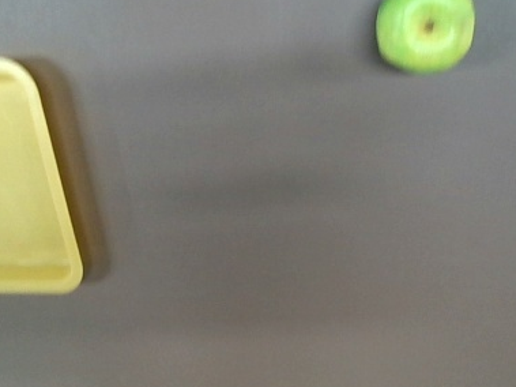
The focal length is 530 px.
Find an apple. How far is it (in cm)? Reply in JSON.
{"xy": [425, 19], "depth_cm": 41.2}
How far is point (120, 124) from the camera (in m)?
0.550
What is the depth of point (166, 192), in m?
0.572
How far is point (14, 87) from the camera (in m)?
0.550
